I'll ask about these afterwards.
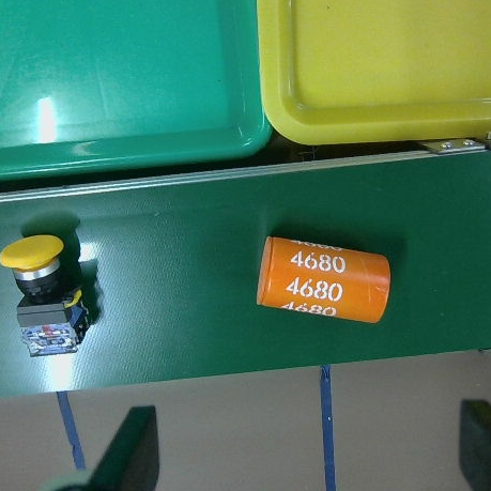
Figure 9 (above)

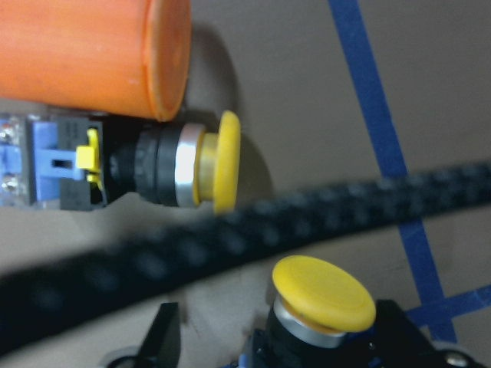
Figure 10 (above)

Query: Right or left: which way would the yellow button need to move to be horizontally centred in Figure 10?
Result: left
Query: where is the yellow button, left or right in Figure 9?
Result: left
